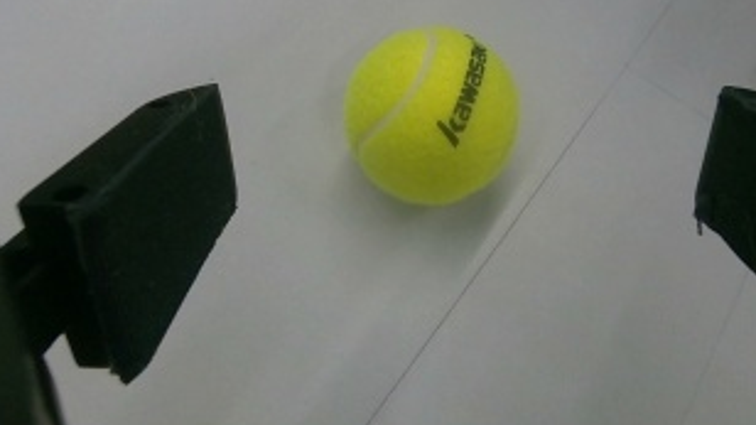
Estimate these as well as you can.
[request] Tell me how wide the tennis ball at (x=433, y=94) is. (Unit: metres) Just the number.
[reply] 0.061
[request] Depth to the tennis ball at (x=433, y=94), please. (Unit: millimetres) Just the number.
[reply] 175
